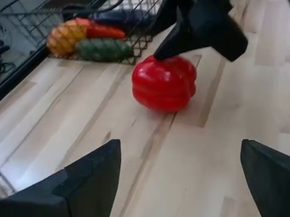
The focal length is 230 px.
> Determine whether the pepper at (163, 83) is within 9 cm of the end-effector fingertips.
Nope
